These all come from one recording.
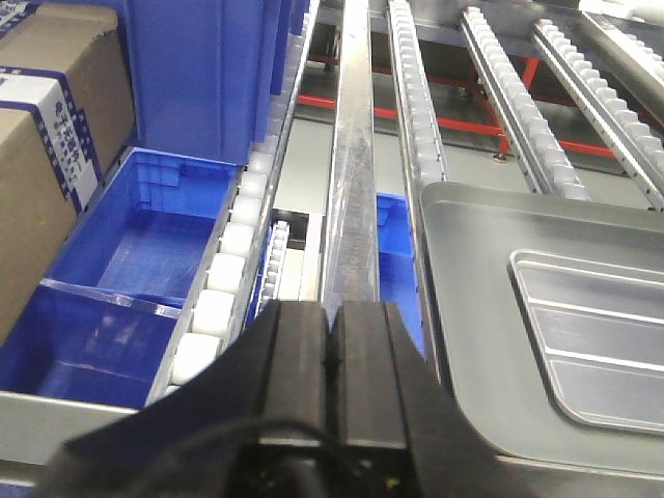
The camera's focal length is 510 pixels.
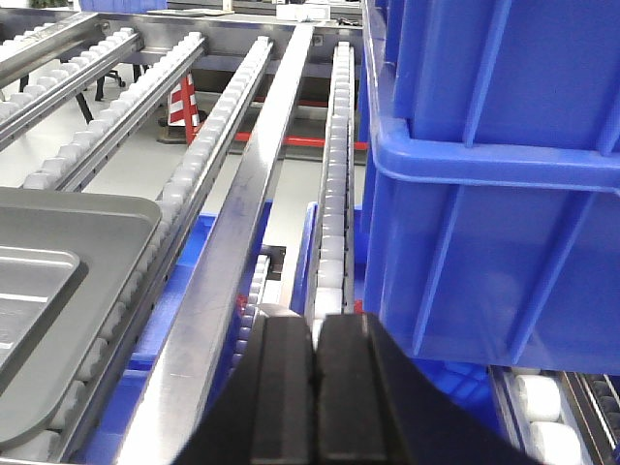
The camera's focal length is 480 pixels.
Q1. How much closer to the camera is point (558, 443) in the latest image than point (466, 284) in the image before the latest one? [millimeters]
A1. 54

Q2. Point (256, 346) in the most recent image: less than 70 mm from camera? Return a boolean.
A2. False

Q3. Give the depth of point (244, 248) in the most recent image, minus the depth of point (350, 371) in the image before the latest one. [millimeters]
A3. 306

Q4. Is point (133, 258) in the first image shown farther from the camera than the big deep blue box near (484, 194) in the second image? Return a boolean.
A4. True

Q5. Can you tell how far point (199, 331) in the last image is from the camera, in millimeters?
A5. 311

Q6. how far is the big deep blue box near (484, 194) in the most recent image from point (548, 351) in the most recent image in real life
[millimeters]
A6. 145

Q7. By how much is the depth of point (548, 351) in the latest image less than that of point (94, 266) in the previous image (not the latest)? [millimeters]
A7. 806

